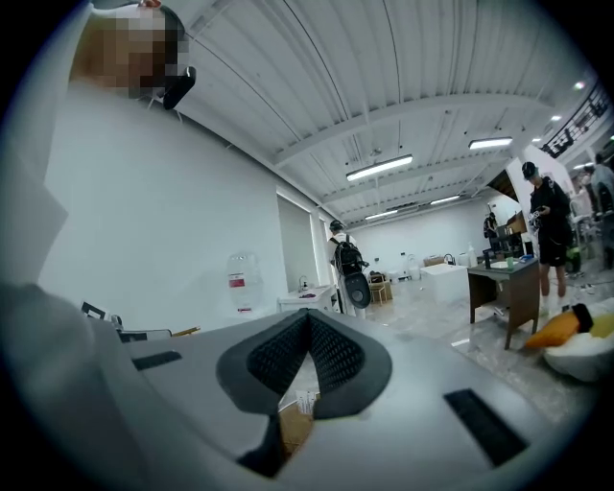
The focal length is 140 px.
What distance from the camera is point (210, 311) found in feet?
3.465

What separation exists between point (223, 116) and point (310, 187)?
2.426m

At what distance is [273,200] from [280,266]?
108.8cm

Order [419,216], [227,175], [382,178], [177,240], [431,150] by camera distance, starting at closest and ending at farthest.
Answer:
1. [177,240]
2. [227,175]
3. [431,150]
4. [382,178]
5. [419,216]

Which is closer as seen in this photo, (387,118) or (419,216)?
(387,118)

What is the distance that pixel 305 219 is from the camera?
12.624 ft

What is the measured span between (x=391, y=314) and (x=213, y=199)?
3.496 metres

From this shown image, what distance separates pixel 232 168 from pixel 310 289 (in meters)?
2.196

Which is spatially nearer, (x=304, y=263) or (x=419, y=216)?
(x=304, y=263)

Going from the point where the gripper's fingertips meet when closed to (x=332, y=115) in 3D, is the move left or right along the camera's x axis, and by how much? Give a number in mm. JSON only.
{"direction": "right", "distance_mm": 322}

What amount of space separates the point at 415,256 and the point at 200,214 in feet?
19.615

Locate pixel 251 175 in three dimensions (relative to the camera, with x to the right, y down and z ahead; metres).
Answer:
(-0.862, -0.987, 1.995)

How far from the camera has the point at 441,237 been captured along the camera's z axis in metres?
4.192

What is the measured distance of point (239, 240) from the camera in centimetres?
156.0

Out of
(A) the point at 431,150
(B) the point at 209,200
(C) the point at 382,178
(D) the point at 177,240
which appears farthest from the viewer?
(C) the point at 382,178

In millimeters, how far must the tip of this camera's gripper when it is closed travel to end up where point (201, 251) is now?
1415

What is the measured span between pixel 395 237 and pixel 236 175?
5.297 m

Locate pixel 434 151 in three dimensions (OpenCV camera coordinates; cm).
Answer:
(269.2, -193.9, 226.2)

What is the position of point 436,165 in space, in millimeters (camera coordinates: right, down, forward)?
(3157, -1866, 2670)

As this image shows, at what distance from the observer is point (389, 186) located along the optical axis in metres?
3.717

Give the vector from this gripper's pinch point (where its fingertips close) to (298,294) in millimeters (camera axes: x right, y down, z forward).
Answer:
(-144, 729, 1915)

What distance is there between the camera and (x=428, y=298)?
8.876 feet

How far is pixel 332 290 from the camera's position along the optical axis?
2389mm

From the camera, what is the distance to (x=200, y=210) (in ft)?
3.956

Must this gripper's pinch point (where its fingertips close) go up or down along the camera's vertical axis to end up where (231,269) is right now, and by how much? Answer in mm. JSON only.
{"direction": "down", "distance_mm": 190}

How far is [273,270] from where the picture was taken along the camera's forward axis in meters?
1.944

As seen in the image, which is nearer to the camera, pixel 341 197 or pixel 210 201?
pixel 210 201
